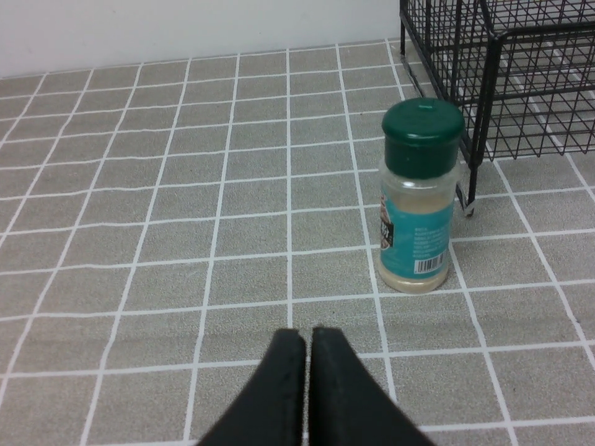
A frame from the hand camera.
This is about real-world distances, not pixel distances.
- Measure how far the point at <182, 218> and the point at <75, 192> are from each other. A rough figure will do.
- About 0.09 m apart.
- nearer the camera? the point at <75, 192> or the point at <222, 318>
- The point at <222, 318>.
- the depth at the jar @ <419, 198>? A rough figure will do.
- Roughly 0.27 m.
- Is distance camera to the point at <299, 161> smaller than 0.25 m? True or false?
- false
